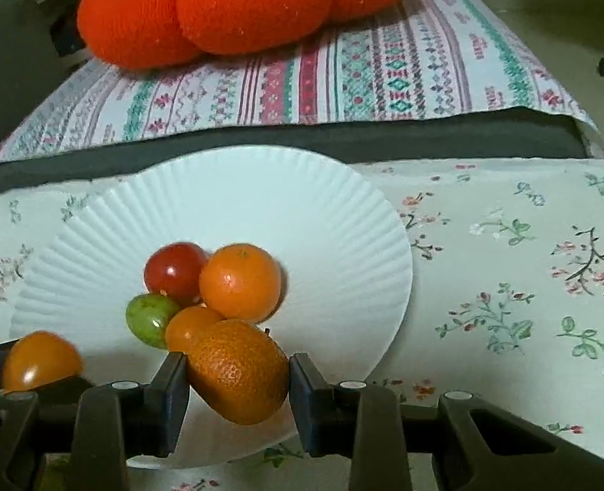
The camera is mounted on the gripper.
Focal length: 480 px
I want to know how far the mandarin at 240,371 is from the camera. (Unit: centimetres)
around 12.9 cm
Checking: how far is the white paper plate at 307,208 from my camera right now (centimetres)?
around 27.8 cm
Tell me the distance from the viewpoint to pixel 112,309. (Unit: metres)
around 0.256 m
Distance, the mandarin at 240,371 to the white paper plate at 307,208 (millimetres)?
around 160 mm
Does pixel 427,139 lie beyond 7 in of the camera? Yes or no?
yes
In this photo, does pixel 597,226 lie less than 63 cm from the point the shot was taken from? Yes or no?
yes
